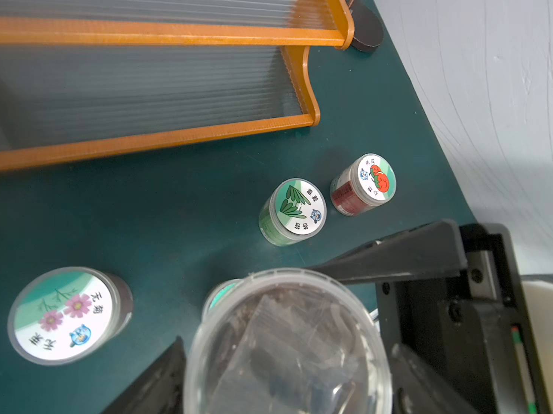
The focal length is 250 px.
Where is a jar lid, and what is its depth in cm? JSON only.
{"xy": [63, 309], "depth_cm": 23.9}
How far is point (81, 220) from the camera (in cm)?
33.3
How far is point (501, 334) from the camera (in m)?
0.10
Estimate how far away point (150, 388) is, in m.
0.07
